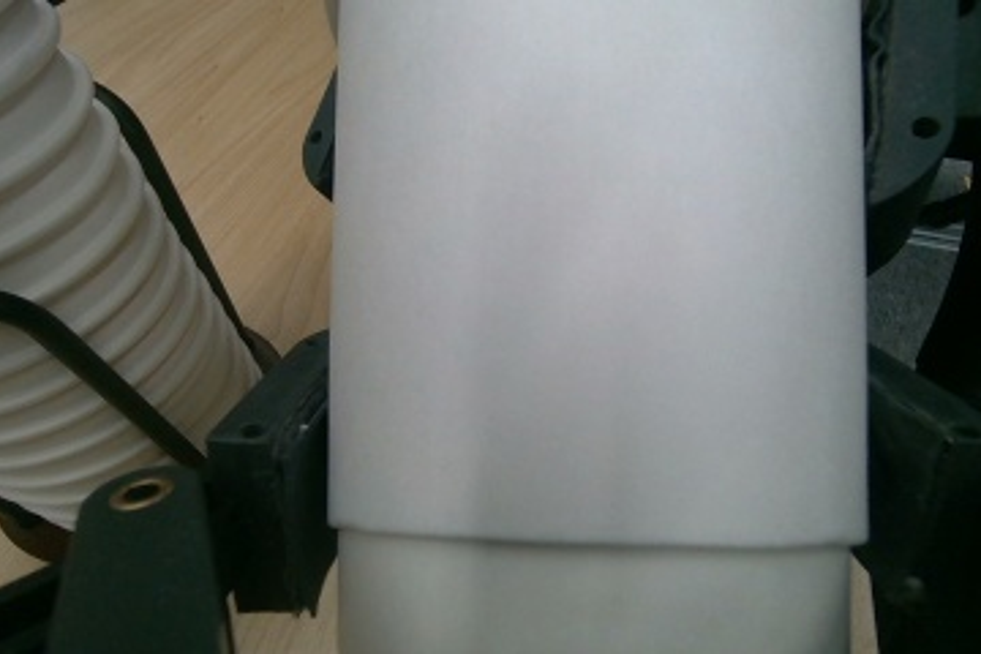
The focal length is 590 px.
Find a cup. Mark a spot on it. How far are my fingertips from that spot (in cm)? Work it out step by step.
Where the fingertips would meet: pixel (563, 366), depth: about 11.4 cm
Cup: pixel (598, 273), depth: about 5.9 cm
Ahead = object depth - fingertip depth = 5.9 - 11.4 = -5.5 cm
Right of the fingertips: about -0.1 cm
Down from the fingertips: about -1.3 cm
Total distance = sqrt(ahead^2 + right^2 + down^2) = sqrt((-5.5)^2 + (-0.1)^2 + (-1.3)^2) = 5.7 cm
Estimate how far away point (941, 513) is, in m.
0.065
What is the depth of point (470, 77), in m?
0.062
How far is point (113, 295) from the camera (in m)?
0.148
